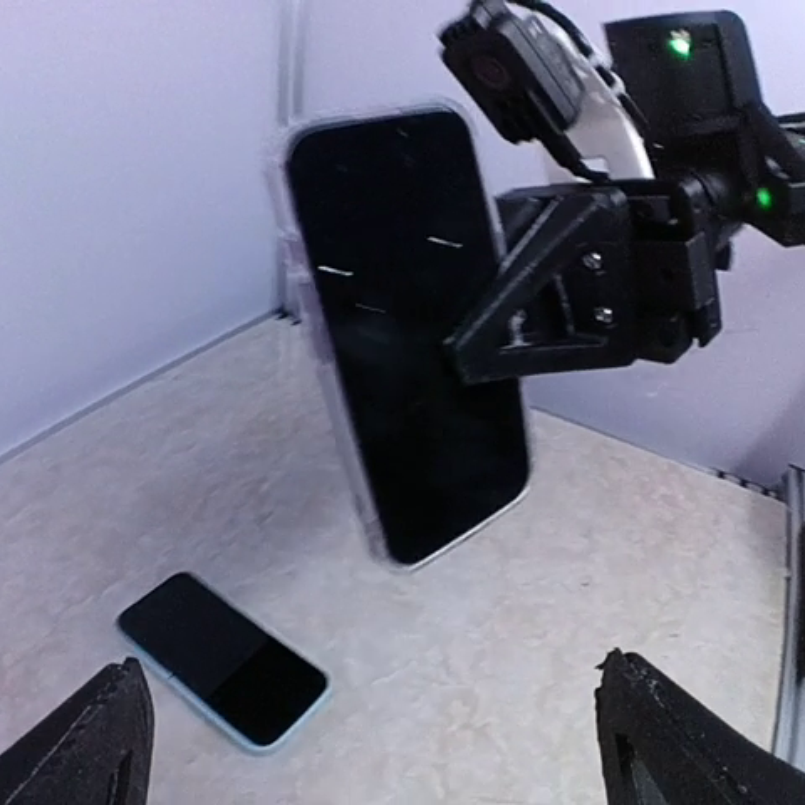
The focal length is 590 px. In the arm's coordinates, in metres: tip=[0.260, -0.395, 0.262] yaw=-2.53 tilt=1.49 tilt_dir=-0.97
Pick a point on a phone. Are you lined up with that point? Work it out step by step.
Phone: pixel (237, 675)
Going straight down, the gripper lands: below the picture
Error right in the picture ≈ -0.068 m
Error up in the picture ≈ 0.155 m
Picture right, in the arm's axes = (cos(yaw), sin(yaw)) = (cos(-2.53), sin(-2.53)) = (-0.819, -0.574)
Picture up, in the arm's axes = (-sin(yaw), cos(yaw)) = (0.574, -0.819)
Move = error right · picture right + error up · picture up = -0.068 · (-0.819, -0.574) + 0.155 · (0.574, -0.819) = (0.145, -0.088) m
Goal = tip + move = (0.260, -0.395) + (0.145, -0.088) = (0.405, -0.483) m
Distance to move = √(0.145² + (-0.088)²) = 0.170 m
Lined up (within 0.02 m)? 0.170 ≥ 0.02, so no
